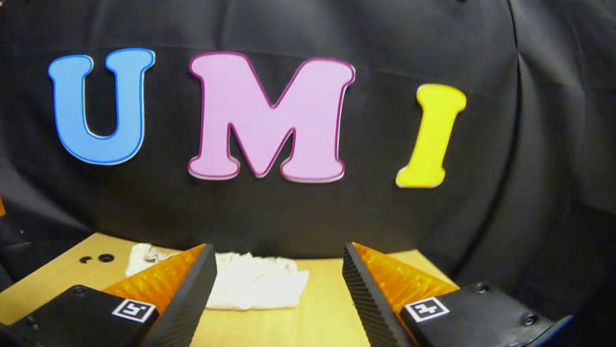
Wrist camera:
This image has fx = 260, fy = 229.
How far does the surface at (213, 305) lie from the point of view of this shot in centimetres?
=> 49.3 centimeters.
Measure the surface at (278, 222) to the surface at (220, 112), straight line. Answer in centimetres.
=> 35.8 centimeters.
Next, the distance between the surface at (162, 218) and the surface at (301, 242). Answer in centimetres.
=> 40.4 centimeters.
Distance from camera to the surface at (301, 242): does it exceed 100 centimeters?
=> No.
